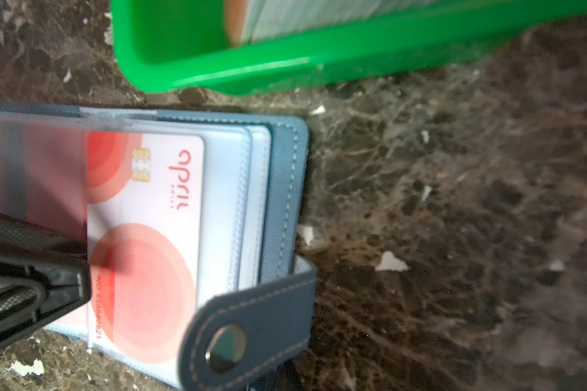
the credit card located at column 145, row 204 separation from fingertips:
7.2 centimeters.
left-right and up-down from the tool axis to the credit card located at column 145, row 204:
Left: 4.5 centimeters, up: 4.7 centimeters.
